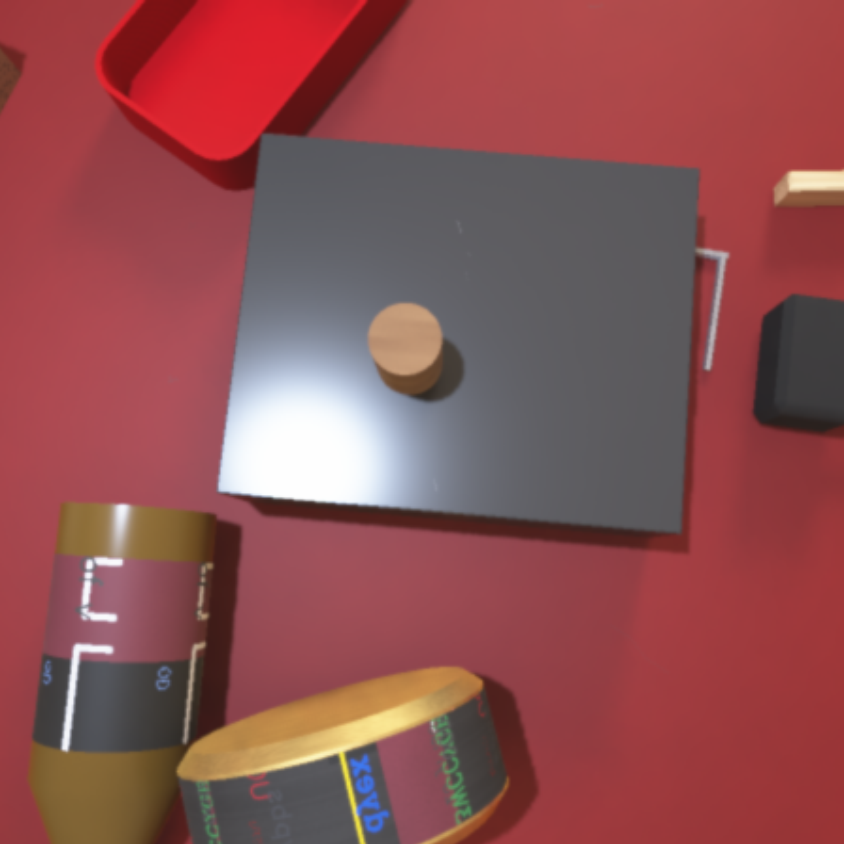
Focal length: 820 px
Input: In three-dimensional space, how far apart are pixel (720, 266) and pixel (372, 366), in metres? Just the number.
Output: 0.13
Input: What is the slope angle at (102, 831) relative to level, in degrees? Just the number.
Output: 29
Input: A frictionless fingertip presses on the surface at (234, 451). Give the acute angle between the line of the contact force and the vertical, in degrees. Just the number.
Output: 0
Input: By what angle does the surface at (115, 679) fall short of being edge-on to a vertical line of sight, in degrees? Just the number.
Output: 74
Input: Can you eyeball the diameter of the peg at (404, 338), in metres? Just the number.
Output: 0.02
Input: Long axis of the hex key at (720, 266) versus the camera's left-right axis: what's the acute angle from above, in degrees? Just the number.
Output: 80
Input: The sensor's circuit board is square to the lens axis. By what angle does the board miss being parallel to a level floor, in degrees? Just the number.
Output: 10
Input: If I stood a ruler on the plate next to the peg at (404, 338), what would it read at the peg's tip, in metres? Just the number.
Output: 0.03
